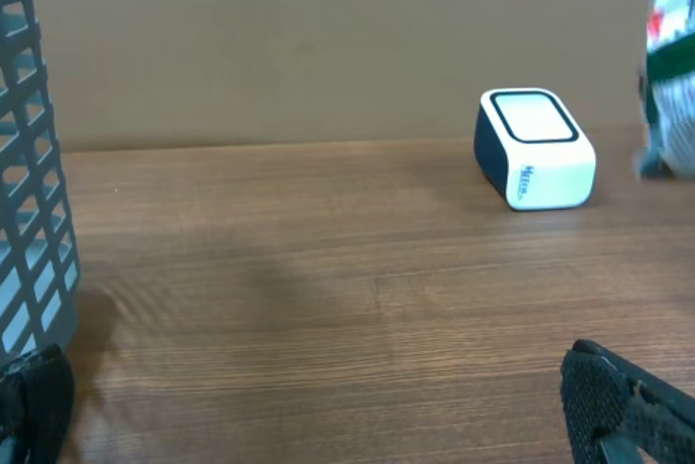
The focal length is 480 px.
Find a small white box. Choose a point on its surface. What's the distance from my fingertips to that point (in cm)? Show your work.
Where the fingertips would meet: at (316, 369), depth ≈ 9.5 cm
Small white box: at (534, 153), depth ≈ 45.0 cm
Forward = object depth − fingertip depth = 45.0 − 9.5 = 35.5 cm
Right of the fingertips ≈ 20.3 cm
Down from the fingertips ≈ -7.9 cm
Straight-line distance = √(forward² + right² + down²) = √(35.5² + 20.3² + (-7.9)²) = 41.7 cm
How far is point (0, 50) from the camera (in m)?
0.230
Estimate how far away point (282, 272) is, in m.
0.396
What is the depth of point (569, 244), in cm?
42.4
